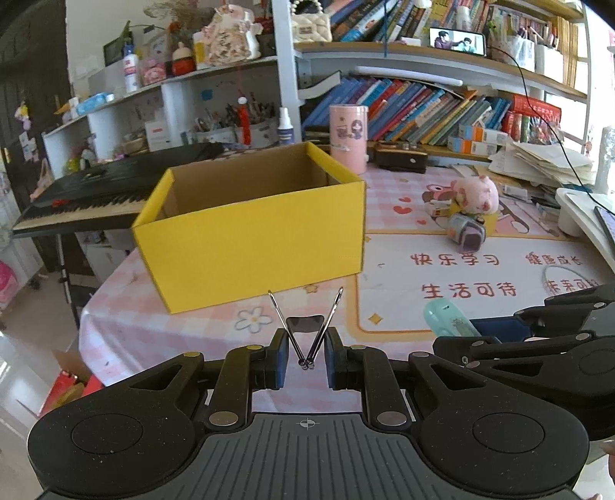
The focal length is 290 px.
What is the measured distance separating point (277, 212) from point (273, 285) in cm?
9.1

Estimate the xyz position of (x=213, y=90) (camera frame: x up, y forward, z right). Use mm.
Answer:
(665, 905, -367)

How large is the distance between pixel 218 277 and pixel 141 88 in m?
0.86

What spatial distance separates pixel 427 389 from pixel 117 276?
1.493ft

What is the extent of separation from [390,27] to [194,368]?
86.6 centimetres

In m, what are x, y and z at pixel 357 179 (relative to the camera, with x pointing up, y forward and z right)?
(0.089, 0.287, 0.050)

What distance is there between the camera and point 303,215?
0.923 feet

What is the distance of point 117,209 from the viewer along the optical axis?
0.58m

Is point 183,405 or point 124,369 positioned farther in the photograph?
point 124,369

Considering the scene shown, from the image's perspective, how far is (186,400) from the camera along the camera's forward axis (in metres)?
0.07

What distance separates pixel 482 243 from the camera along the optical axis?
0.36 m

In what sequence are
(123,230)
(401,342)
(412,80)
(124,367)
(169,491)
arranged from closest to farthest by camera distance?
(169,491)
(401,342)
(124,367)
(412,80)
(123,230)

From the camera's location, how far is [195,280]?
291 mm

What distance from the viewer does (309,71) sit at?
82.3 centimetres

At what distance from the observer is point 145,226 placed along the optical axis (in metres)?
0.24

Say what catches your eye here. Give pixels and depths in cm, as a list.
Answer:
- black binder clip [306,325]: 13.8 cm
- open yellow cardboard box [254,239]: 28.2 cm

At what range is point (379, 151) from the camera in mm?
637

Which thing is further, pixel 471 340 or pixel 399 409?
pixel 471 340
